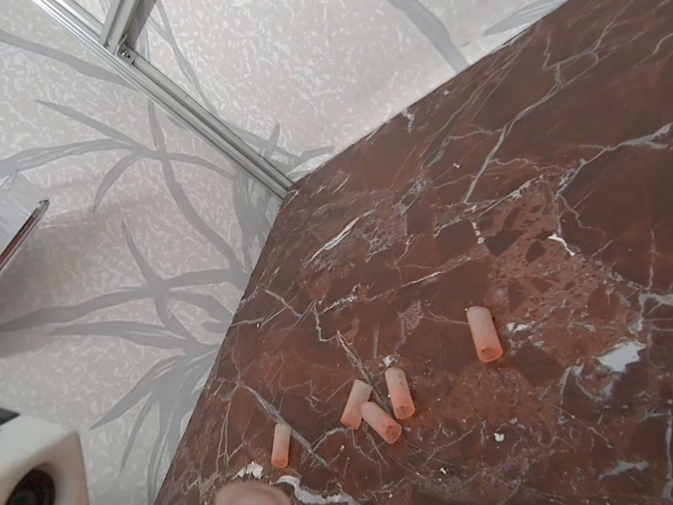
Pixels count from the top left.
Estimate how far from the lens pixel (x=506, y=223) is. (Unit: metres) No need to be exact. It's roughly 0.41m from the lens.
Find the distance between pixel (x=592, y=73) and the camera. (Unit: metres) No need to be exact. It's roughly 0.44m from the lens.
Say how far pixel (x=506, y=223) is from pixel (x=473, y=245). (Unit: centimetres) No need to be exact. Best guess: 3cm.
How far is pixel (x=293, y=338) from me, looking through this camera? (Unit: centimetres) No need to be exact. Roughly 56cm from the viewpoint.
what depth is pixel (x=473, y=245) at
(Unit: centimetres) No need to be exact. Looks like 42cm.
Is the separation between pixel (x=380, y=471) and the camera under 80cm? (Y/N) Y
